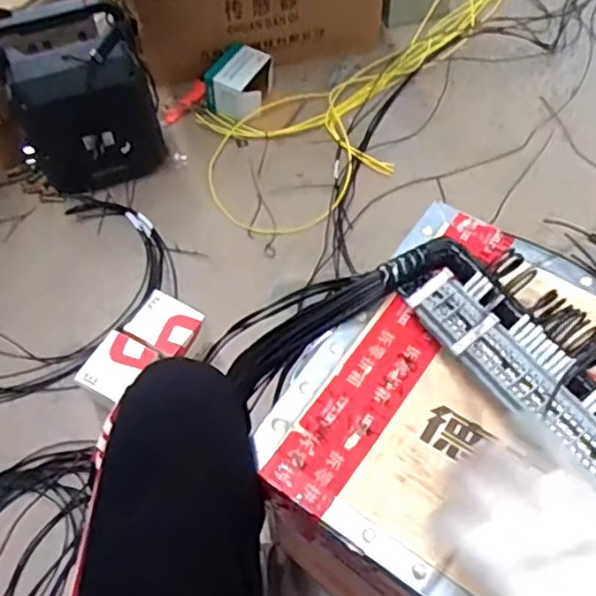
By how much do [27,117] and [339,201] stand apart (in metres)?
0.575

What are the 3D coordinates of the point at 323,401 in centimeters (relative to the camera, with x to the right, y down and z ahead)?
(2.1, 8.8, 52.9)

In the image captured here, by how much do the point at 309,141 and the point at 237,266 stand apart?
334 mm

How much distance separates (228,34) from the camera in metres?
1.334

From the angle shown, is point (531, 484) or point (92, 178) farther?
point (92, 178)

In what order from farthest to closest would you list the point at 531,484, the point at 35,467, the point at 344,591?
1. the point at 35,467
2. the point at 344,591
3. the point at 531,484

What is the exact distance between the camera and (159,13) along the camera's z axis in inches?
50.23

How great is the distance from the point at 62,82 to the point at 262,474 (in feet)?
2.618

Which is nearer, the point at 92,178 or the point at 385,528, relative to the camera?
the point at 385,528

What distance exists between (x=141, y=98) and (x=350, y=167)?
0.414 metres

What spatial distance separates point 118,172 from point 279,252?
0.347m

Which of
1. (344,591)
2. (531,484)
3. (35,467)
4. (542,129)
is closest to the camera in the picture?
(531,484)

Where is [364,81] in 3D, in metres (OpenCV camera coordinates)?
(0.147, -0.479, 1.381)

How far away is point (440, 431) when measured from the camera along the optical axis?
0.513m

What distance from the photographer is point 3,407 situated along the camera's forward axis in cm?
95.6

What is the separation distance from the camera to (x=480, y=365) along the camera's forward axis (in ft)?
1.637

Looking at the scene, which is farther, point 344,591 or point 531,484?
point 344,591

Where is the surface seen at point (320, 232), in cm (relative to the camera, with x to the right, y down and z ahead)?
(4.1, -12.1, 114.7)

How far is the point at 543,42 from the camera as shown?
4.785 ft

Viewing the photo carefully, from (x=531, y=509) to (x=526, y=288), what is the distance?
27.9cm

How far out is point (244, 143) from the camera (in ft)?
4.209

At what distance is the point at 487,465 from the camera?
350 mm

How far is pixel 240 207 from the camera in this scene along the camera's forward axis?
118.7cm
